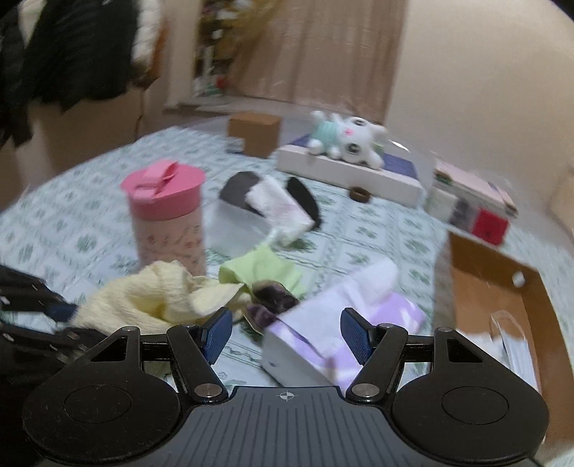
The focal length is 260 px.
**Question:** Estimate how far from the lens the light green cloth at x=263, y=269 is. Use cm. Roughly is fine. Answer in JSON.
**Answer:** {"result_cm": 31}

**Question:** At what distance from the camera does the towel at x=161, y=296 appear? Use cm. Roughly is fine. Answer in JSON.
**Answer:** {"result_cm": 19}

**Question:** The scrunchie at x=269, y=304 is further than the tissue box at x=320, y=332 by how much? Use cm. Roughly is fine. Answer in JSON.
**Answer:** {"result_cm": 5}

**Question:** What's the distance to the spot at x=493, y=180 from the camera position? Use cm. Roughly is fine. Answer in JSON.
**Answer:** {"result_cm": 108}

